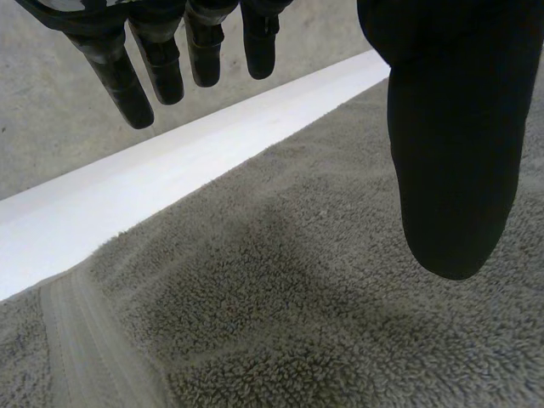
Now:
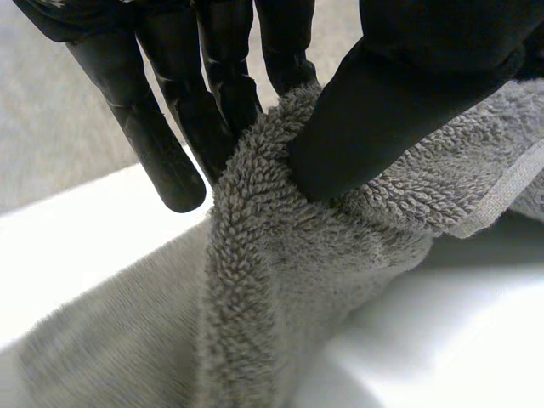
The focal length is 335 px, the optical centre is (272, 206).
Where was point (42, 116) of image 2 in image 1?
[77, 84]
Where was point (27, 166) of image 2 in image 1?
[64, 134]
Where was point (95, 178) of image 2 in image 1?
[127, 146]
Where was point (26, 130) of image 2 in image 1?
[62, 99]
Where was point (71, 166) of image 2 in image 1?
[105, 134]
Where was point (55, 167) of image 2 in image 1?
[90, 135]
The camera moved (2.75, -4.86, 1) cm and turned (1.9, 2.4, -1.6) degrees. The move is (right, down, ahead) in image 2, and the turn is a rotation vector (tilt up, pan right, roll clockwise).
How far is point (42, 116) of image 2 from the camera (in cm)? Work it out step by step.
Match in image 1: (77, 84)
Lens distortion: small
Corrected for the turn = (77, 84) rotated by (-1.9, -2.4, 1.6) degrees = (64, 88)
Parallax in y = 88 - 116 = -28 px
Pixels from centre = 88 - 206 = -118 px
Depth = (focal length * move down - pixels from centre * move ahead) / parallax = (335 * (-4.86) - (-118) * 1) / (-28) = (-1628.1 - (-118)) / (-28) = -1510.1 / (-28) = 53.9 cm
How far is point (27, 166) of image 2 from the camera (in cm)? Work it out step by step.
Match in image 1: (64, 134)
Lens distortion: small
Corrected for the turn = (64, 134) rotated by (-1.9, -2.4, 1.6) degrees = (48, 138)
Parallax in y = 138 - 166 = -28 px
Pixels from centre = 138 - 206 = -68 px
Depth = (focal length * move down - pixels from centre * move ahead) / parallax = (335 * (-4.86) - (-68) * 1) / (-28) = (-1628.1 - (-68)) / (-28) = -1560.1 / (-28) = 55.7 cm
